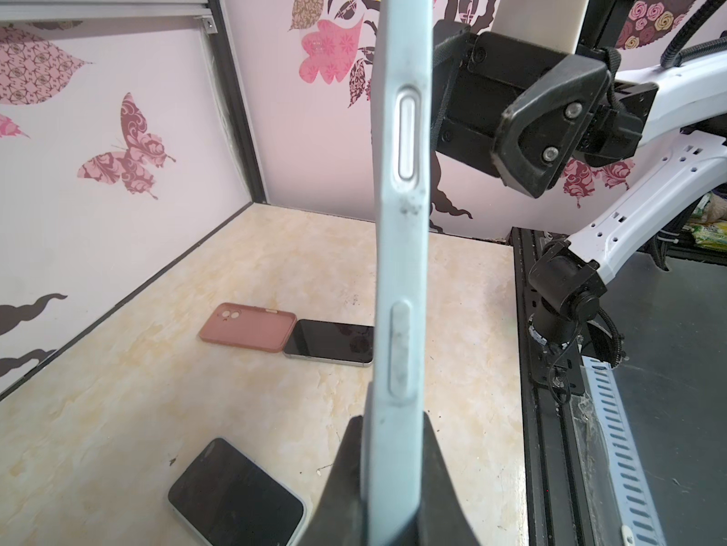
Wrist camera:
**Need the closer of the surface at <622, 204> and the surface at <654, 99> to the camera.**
Should be the surface at <654, 99>.

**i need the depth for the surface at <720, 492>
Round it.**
Maybe 0.32 metres.

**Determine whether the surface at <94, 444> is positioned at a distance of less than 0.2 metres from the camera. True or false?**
false

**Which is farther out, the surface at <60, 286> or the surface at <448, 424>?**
The surface at <60, 286> is more distant.

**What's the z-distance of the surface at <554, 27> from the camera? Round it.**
0.15 metres or so.

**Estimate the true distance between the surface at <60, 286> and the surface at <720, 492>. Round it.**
Roughly 0.96 metres in a straight line.

